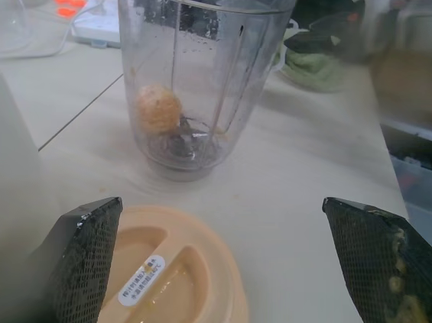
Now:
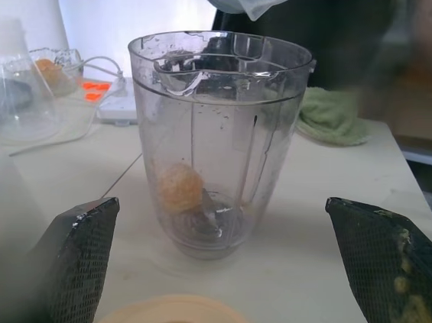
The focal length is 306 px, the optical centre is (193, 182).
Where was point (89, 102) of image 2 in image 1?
[62, 18]
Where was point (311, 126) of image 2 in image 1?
[292, 69]
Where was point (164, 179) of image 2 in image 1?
[143, 95]
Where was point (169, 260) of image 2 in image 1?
[143, 179]
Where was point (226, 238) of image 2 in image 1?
[200, 160]
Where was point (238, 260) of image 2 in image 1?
[209, 183]
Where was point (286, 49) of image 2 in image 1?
out of view
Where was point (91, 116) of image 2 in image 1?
[65, 32]
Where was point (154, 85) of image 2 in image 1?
out of view
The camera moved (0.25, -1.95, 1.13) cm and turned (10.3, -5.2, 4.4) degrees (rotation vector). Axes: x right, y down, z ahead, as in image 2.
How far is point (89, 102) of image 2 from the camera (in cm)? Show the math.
In image 1: (62, 18)
Lens distortion: small
With the camera's turn undone = (62, 18) rotated by (-10.3, 5.2, -4.4) degrees = (93, 95)
Shift in y = 95 - 102 = -7 px, too small to triangulate
Depth ≈ 58.5 cm
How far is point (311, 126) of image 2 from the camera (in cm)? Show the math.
In image 1: (292, 69)
Lens distortion: small
With the camera's turn undone = (292, 69) rotated by (-10.3, 5.2, -4.4) degrees = (311, 118)
Shift in y = 118 - 126 = -8 px, too small to triangulate
Depth ≈ 51.5 cm
